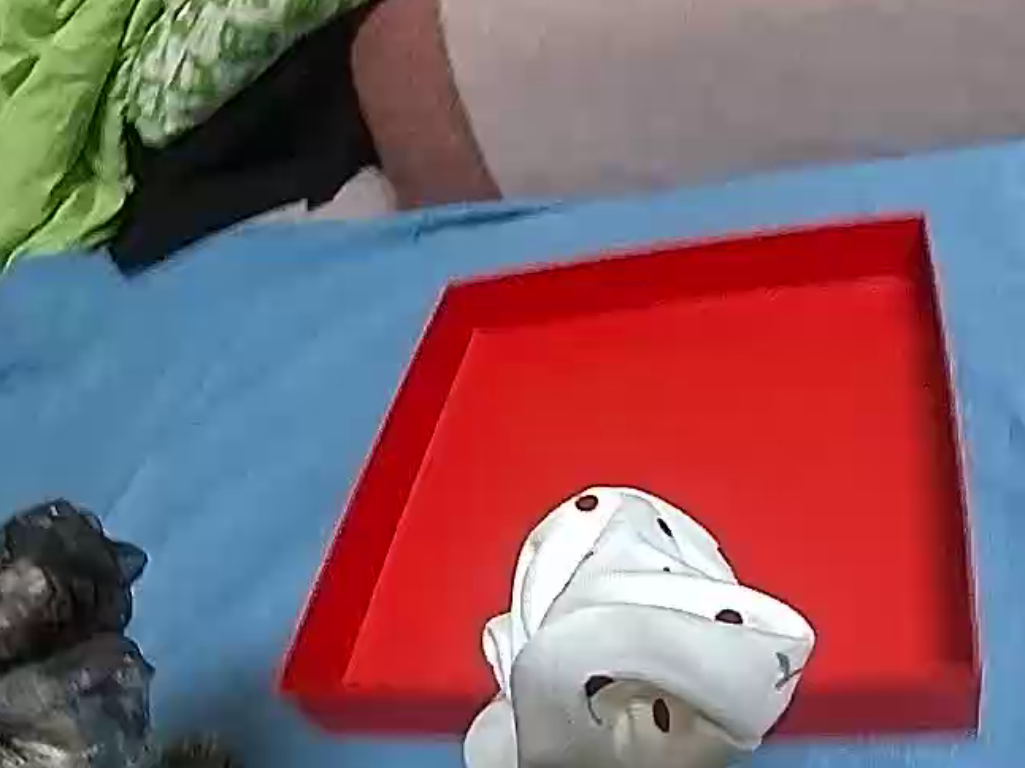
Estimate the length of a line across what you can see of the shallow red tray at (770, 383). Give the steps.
Physical size ≈ 24.1 cm
Edges: (351, 499), (961, 472)
Size in the image = √((961 − 351)² + (499 − 472)²) = 611 px
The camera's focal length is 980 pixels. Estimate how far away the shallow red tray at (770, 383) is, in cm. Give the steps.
Distance from the camera = focal length × physical size / size in the image = 980 × 24.1 / 611 = 38.7 cm
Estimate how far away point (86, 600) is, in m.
0.18
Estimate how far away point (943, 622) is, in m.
0.30
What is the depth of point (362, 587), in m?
0.38
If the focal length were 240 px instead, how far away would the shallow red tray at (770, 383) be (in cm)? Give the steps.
Distance from the camera = focal length × physical size / size in the image = 240 × 24.1 / 611 = 9.5 cm
